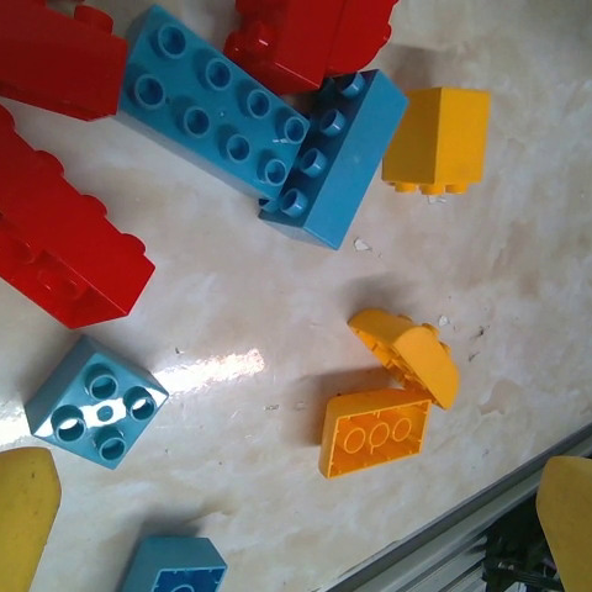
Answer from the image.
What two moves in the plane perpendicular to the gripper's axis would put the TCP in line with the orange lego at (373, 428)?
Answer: Right: 3.6 centimeters / down: 8.6 centimeters
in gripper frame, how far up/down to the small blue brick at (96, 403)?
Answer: Down: 2.6 centimeters
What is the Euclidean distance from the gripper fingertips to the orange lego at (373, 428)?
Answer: Roughly 14.7 centimeters
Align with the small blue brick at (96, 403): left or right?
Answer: Left
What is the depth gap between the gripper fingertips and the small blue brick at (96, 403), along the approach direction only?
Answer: Roughly 5.5 centimeters
